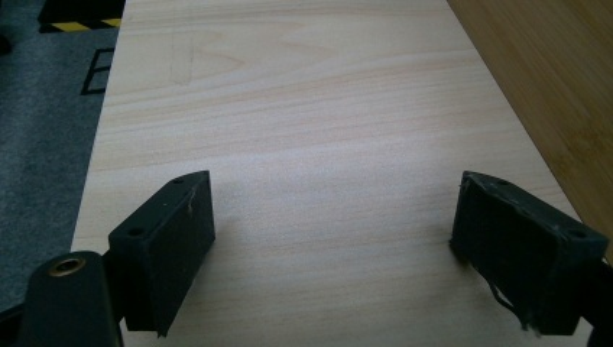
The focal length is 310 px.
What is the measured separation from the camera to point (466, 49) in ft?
0.465

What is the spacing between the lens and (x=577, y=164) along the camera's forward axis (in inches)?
4.00

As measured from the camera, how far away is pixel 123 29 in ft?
0.500

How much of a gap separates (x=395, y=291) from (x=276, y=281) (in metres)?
0.036

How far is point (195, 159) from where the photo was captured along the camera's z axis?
11.6cm

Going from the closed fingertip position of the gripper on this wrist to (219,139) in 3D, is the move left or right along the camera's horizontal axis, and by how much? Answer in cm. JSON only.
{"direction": "left", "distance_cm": 4.3}

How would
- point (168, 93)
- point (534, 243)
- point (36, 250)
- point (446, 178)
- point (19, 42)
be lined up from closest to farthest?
point (534, 243)
point (446, 178)
point (168, 93)
point (36, 250)
point (19, 42)

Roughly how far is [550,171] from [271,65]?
0.116 metres

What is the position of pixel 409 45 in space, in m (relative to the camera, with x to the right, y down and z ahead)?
(0.047, -0.059, 0.144)

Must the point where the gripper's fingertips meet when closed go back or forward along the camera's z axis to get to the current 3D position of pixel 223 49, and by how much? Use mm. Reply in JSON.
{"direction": "forward", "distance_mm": 31}

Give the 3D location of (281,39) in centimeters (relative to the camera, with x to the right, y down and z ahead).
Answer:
(-1.2, -6.3, 14.7)

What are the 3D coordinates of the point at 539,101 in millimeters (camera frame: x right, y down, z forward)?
(84, -26, 113)

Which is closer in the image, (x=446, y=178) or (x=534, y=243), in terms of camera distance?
(x=534, y=243)

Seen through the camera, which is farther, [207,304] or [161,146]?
[161,146]

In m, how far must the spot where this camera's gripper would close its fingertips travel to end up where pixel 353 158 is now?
0.015

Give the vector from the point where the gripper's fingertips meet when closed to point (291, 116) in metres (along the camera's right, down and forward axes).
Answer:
(-0.016, -0.030, 0.011)

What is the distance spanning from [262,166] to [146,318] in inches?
2.47

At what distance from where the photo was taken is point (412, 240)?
0.100 metres

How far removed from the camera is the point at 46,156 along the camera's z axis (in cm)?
83.0

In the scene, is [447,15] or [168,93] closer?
[168,93]

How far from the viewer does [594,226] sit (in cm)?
9.9

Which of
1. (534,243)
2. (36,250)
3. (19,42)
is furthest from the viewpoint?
(19,42)

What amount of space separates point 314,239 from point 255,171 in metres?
0.033

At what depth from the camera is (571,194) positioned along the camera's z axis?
0.105 metres

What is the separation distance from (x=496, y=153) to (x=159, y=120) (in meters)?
0.130

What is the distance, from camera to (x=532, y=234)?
0.063m

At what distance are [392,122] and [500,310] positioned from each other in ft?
0.235
